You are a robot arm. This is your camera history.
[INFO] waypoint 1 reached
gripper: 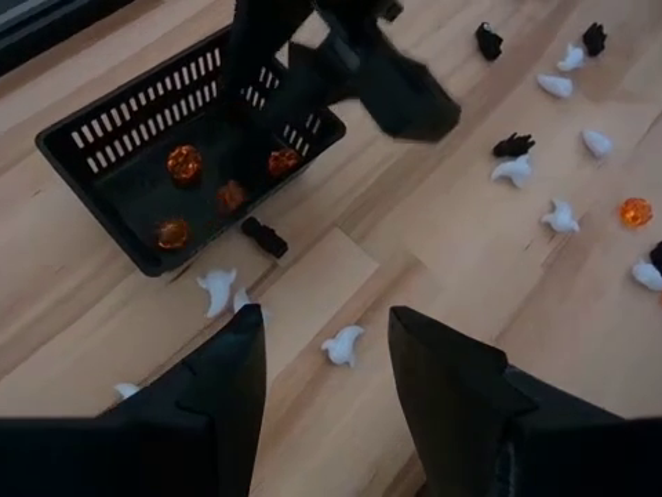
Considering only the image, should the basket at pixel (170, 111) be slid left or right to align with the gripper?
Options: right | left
right
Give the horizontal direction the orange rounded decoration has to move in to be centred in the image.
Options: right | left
left
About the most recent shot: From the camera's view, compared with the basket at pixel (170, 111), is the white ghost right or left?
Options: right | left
right
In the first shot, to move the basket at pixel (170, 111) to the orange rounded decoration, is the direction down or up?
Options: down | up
down
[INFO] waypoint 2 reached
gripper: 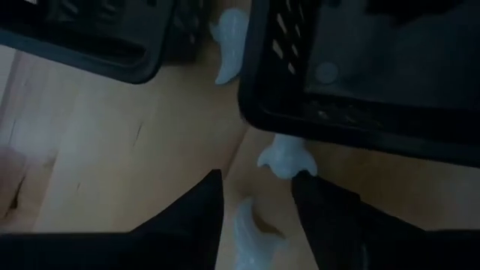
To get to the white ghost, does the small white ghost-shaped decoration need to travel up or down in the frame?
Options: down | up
down
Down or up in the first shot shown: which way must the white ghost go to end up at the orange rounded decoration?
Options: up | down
up
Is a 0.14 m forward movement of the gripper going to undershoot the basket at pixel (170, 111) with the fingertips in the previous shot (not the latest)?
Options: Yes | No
Yes
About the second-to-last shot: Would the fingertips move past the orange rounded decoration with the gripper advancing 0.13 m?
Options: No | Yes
No
